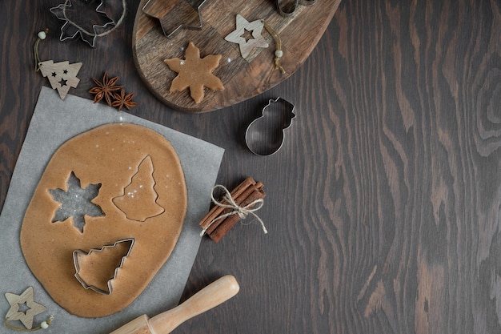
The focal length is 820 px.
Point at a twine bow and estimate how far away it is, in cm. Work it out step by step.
Position in the image: (235, 208)
Endpoints: (212, 201), (260, 218)
Apparent size = sqrt((260 - 212)^2 + (218 - 201)^2) = 51 px
Actual size: about 6.5 cm
Distance from the camera = focal length * actual size / apparent size = 820 * 6.5 / 51 = 104.5 cm
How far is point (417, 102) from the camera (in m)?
1.093
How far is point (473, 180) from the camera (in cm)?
109.4
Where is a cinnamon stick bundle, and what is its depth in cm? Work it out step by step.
Position in the image: (230, 221)
Endpoints: (206, 233), (260, 182)
Apparent size = sqrt((260 - 206)^2 + (233 - 182)^2) = 74 px
Actual size: about 9.5 cm
Distance from the camera = focal length * actual size / apparent size = 820 * 9.5 / 74 = 105.3 cm
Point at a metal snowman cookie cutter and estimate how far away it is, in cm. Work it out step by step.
Position in the image: (270, 127)
Endpoints: (254, 153), (287, 101)
Apparent size = sqrt((287 - 254)^2 + (153 - 101)^2) = 62 px
Actual size: about 8.1 cm
Distance from the camera = focal length * actual size / apparent size = 820 * 8.1 / 62 = 107.1 cm
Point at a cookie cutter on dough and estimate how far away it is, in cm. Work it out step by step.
Position in the image: (98, 250)
Endpoints: (78, 280), (134, 240)
Apparent size = sqrt((134 - 78)^2 + (280 - 240)^2) = 69 px
Actual size: about 8.7 cm
Distance from the camera = focal length * actual size / apparent size = 820 * 8.7 / 69 = 103.4 cm
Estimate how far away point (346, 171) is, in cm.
108.0
